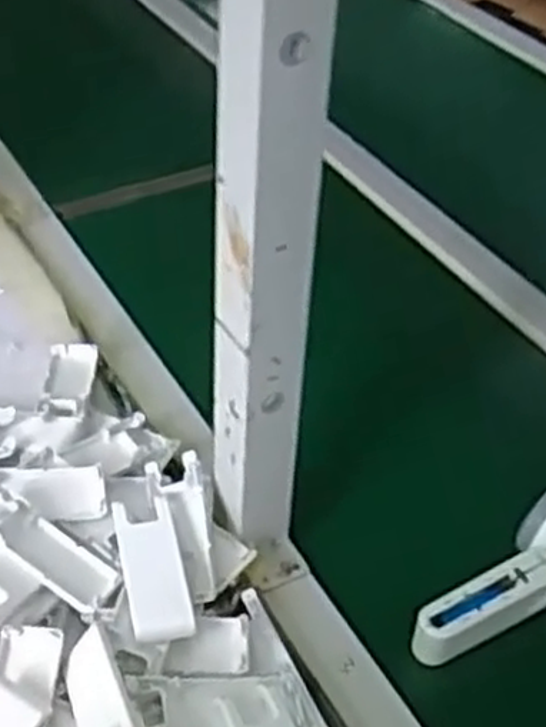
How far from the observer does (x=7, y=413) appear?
0.739 m

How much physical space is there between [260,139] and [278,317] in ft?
0.377

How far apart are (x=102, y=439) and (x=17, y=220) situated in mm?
324

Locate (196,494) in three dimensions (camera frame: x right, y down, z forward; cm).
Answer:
(-5.3, 8.9, 67.5)

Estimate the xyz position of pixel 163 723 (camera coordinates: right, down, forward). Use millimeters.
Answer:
(-63, 206, 568)

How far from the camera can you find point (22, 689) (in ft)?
1.870

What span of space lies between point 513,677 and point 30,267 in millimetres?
551

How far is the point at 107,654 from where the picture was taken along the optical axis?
586mm

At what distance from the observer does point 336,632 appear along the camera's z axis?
2.155 ft

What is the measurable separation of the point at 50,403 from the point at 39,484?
0.100m

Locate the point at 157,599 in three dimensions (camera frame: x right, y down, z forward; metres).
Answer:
(-0.073, 0.148, 0.624)

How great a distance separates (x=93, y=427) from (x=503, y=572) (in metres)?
0.303

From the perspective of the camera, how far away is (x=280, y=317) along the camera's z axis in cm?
57.0

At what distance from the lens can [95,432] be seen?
737 mm

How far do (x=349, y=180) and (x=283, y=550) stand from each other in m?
0.450

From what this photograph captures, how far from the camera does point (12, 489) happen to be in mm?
652

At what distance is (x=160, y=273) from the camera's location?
1124mm

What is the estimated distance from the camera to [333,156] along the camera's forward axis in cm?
98.9
